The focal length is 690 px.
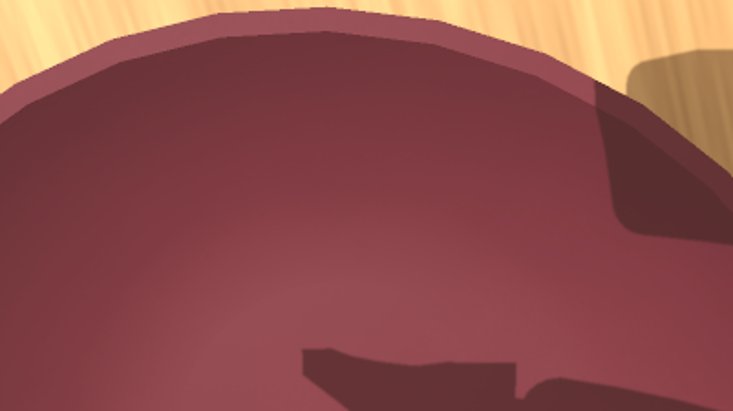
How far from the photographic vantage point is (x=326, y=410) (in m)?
0.137

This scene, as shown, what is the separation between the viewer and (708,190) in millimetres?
88

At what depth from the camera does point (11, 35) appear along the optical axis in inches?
5.17

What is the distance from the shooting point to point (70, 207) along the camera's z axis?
0.114 m

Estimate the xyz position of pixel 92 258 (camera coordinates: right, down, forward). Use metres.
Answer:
(-0.048, 0.009, 0.123)

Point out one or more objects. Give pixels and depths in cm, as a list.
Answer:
- bowl (331, 300): 13.2 cm

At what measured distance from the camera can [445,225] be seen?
124mm

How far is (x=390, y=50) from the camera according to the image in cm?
9.0

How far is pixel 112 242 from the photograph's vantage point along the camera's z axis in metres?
0.122

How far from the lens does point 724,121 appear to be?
0.123m
